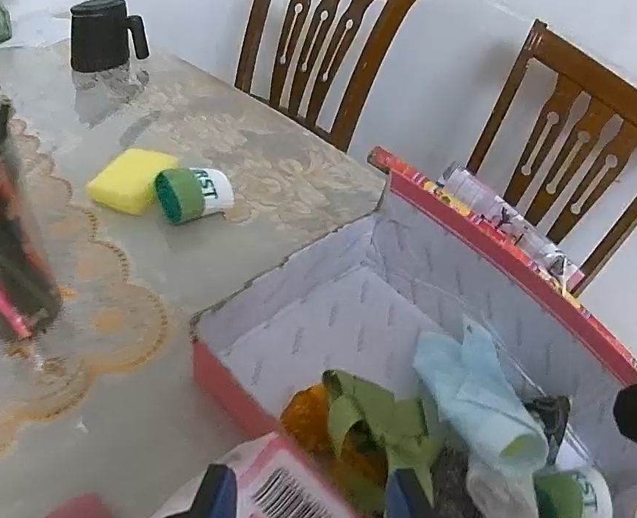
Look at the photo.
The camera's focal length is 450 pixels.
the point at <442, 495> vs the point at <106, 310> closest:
the point at <442, 495>
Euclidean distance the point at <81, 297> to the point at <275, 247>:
6.1 inches
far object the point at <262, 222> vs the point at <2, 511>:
the point at <262, 222>
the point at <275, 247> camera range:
14.2 inches
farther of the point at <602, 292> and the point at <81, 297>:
the point at <602, 292>
